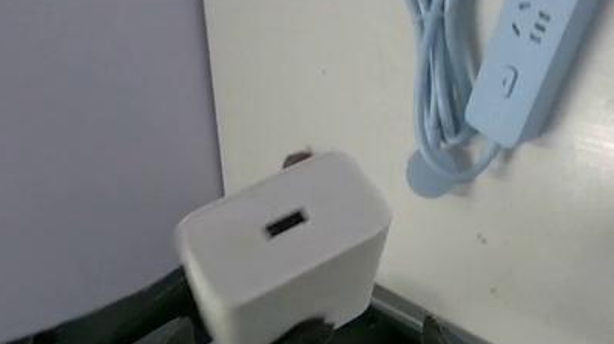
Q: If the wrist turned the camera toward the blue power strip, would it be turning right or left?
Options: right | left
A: right
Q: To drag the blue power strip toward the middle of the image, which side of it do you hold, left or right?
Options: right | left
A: left
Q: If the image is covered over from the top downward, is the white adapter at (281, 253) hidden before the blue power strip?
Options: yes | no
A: no
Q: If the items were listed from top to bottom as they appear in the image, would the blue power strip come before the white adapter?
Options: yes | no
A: yes
